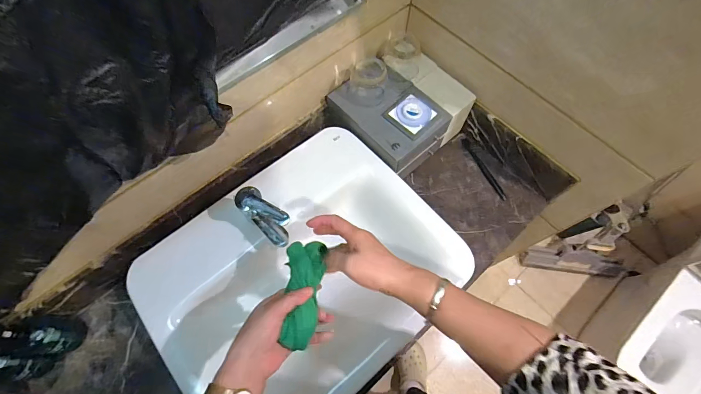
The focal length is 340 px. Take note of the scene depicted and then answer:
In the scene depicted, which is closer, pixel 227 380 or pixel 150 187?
pixel 227 380

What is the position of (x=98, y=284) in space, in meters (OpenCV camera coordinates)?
(-0.498, 0.174, 0.666)

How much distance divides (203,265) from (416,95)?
1.896ft

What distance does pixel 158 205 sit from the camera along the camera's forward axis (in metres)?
0.65

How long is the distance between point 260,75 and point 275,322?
403mm

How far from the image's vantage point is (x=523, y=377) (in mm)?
307

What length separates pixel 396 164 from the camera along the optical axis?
71.1 cm

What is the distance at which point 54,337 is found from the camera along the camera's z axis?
616mm

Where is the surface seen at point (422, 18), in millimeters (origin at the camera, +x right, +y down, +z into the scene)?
(161, -399, 748)

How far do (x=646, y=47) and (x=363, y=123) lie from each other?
0.48 meters

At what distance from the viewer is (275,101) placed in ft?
2.18

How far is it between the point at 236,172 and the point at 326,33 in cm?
34.0

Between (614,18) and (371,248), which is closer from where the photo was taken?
(371,248)

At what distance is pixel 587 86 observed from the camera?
1.907 feet

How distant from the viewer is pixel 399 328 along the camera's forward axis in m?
0.59

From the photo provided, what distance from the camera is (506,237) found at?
755 millimetres

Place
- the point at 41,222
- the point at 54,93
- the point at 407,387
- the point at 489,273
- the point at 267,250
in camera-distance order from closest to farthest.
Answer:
the point at 54,93
the point at 41,222
the point at 267,250
the point at 407,387
the point at 489,273

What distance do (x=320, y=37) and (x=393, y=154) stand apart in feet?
0.88

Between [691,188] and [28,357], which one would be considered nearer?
[28,357]

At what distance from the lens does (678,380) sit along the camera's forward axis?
1.00 m

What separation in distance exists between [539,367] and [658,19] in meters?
0.49

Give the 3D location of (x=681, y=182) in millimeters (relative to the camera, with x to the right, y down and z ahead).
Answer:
(1166, -51, 1178)

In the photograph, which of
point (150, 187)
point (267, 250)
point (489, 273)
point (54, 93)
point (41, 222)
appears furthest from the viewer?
point (489, 273)
